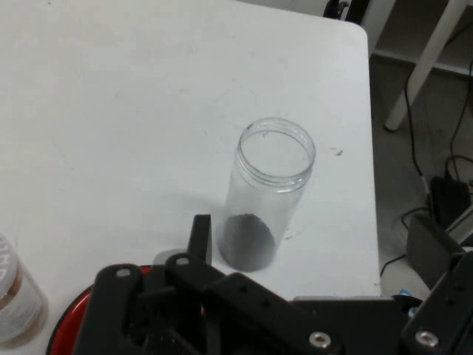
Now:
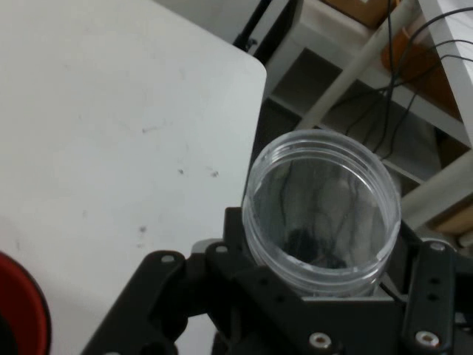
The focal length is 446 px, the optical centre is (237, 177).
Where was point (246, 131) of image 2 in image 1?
[360, 100]
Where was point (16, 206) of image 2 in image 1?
[177, 226]
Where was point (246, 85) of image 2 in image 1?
[348, 54]
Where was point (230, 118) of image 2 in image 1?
[341, 92]
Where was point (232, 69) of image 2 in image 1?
[330, 42]
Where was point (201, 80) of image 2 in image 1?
[303, 64]
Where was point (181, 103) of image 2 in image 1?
[289, 93]
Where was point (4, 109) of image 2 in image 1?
[145, 145]
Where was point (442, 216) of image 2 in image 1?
out of view
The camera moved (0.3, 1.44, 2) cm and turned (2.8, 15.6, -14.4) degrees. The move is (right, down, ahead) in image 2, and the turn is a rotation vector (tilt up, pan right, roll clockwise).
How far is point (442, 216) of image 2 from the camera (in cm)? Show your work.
In image 1: out of view, so can't triangulate
Estimated depth ≈ 155.4 cm
